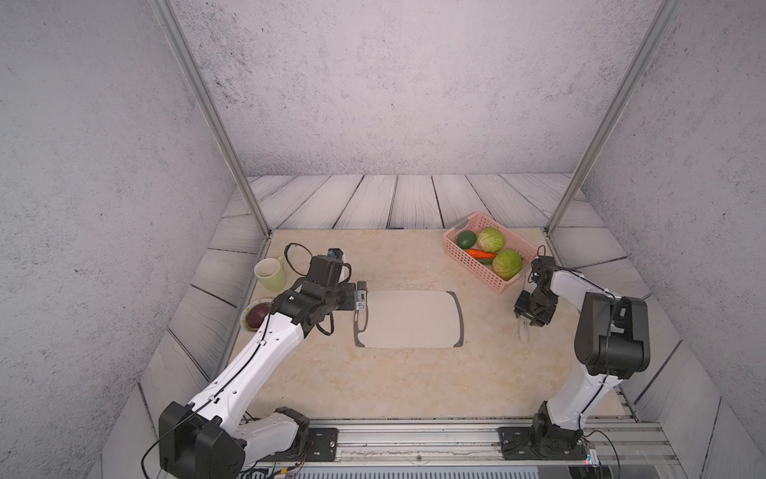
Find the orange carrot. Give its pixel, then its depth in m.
(478, 254), 1.116 m
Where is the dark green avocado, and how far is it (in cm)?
(466, 239), 115.0 cm
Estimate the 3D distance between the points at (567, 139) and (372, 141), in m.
0.633
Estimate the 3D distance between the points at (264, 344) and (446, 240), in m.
0.768
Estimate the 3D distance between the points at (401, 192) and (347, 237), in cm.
28.6
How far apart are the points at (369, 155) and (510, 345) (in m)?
0.764
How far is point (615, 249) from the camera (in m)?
0.915
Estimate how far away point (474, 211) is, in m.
1.197
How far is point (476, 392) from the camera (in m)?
0.828
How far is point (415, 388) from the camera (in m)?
0.839
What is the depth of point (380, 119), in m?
0.933
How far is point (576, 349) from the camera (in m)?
0.550
